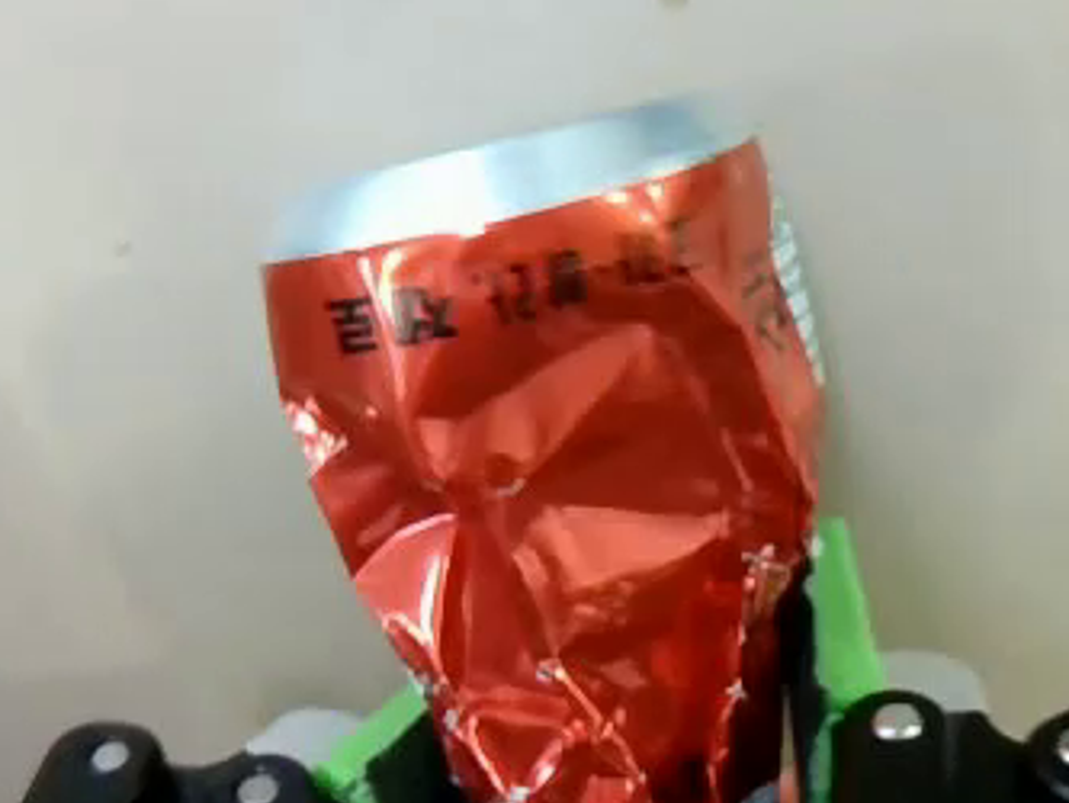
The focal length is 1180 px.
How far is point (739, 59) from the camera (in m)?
0.155
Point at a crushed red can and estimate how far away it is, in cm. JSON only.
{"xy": [544, 338], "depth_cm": 10.2}
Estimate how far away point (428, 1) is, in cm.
15.5
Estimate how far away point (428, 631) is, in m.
0.106
